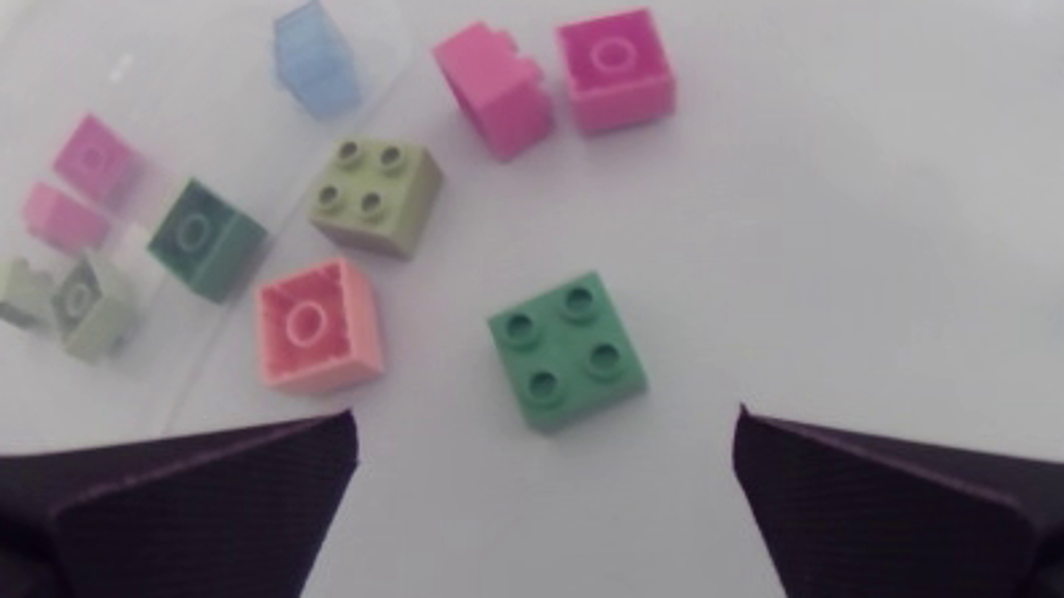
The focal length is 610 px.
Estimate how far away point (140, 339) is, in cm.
20.0
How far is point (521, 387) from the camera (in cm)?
14.6
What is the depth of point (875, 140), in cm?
17.3
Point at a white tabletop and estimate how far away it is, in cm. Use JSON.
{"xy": [920, 154], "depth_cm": 16.8}
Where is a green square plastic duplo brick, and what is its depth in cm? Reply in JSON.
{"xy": [569, 349], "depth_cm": 14.9}
